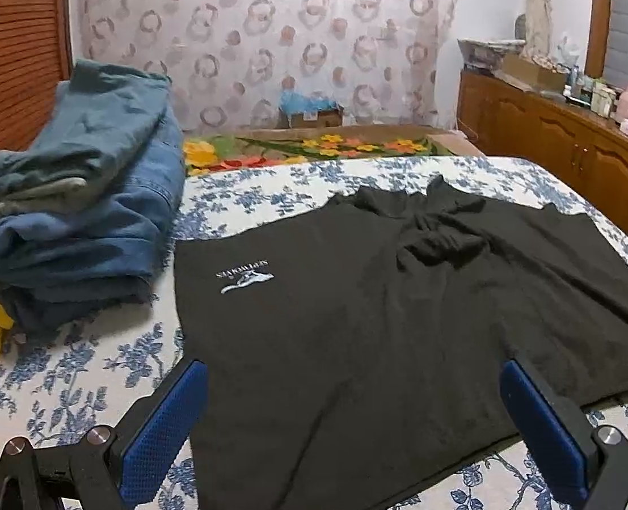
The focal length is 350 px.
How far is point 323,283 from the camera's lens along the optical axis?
25.5 centimetres

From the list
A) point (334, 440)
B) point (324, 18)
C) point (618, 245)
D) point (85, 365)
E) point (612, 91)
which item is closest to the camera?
point (334, 440)

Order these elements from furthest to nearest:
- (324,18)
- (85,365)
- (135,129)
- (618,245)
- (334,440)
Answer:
(324,18), (618,245), (135,129), (85,365), (334,440)

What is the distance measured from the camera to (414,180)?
1.325 ft

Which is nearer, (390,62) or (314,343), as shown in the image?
(314,343)

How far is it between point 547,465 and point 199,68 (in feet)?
6.96

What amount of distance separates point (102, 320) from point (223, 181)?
0.774ft

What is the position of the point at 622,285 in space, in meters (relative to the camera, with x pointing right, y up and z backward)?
(0.283, -0.026, -0.229)

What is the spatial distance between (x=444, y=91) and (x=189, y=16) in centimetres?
161.4

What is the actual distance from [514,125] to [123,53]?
222.5 cm

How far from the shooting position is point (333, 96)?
1.92 m

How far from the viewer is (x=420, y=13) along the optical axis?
165.7 centimetres

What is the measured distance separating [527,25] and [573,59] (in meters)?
0.37

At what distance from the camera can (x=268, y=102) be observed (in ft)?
6.22

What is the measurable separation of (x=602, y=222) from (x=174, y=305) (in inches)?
18.87

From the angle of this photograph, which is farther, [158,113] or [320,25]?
[320,25]

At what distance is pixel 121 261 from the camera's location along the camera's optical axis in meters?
0.21

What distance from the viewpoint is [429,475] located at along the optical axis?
0.14m

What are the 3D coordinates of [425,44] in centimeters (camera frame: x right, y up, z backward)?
(63.7, 128.8, -177.2)

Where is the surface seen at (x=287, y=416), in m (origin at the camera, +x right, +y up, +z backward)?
(-0.016, -0.086, -0.174)

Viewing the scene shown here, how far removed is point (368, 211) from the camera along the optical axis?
0.33 meters

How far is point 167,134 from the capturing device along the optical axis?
0.31m

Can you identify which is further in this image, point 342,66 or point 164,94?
point 342,66
